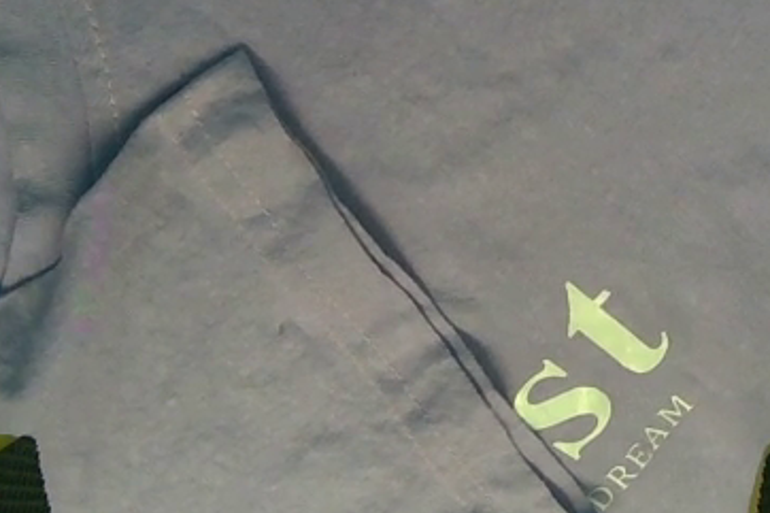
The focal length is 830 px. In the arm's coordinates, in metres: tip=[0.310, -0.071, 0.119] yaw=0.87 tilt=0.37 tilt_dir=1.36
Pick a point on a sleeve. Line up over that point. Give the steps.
Sleeve: pixel (298, 488)
Where the gripper would land: (245, 197)
Error right in the image ≈ 0.010 m
Error up in the image ≈ -0.083 m
Image right, in the arm's axes = (cos(yaw), sin(yaw)) = (cos(0.87), sin(0.87)) = (0.645, 0.764)
Image up, in the arm's axes = (-sin(yaw), cos(yaw)) = (-0.764, 0.645)
Move = error right * image right + error up * image up = 0.010 * (0.645, 0.764) + (-0.083) * (-0.764, 0.645) = (0.070, -0.046) m
Target = tip + move = (0.310, -0.071) + (0.070, -0.046) = (0.380, -0.117) m
Length of the move = sqrt(0.070^2 + (-0.046)^2) = 0.084 m
Lined up to begin with (within 0.02 m)? 0.084 >= 0.02, so no
